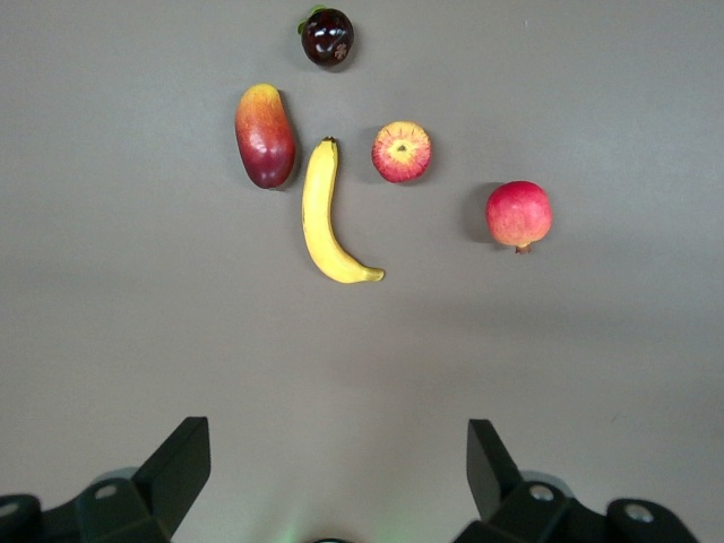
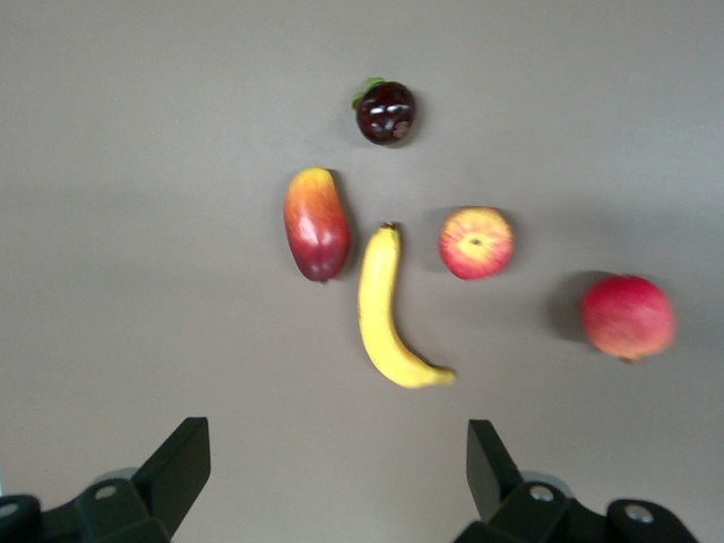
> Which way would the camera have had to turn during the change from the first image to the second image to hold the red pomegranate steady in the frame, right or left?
right
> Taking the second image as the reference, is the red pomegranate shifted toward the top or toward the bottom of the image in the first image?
toward the top
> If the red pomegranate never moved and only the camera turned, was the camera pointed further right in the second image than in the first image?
no
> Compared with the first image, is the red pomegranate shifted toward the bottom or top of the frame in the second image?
bottom
